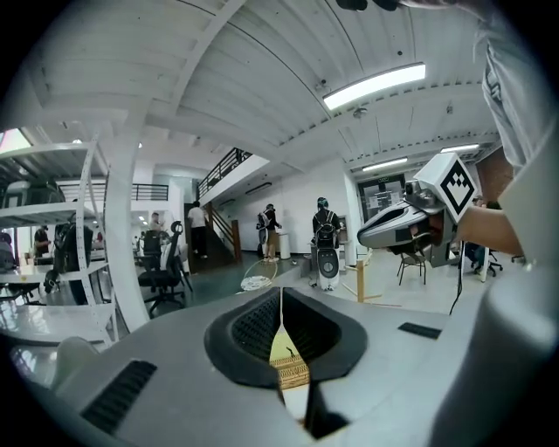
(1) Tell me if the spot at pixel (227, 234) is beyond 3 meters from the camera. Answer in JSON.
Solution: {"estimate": true}
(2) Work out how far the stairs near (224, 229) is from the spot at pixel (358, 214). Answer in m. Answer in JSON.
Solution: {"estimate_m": 4.42}
